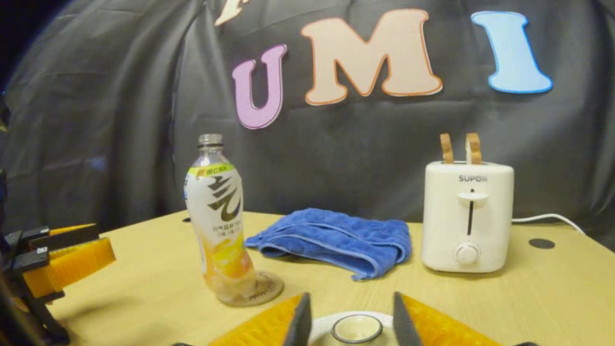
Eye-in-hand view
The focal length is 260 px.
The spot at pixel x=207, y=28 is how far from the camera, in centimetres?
101.7 cm, roughly.
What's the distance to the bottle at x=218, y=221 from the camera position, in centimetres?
The camera is 25.4 cm from the bottle at x=218, y=221.
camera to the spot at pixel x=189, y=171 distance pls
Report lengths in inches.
About 10.5 in.
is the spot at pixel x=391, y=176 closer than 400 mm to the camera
No
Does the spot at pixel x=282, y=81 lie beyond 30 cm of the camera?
Yes
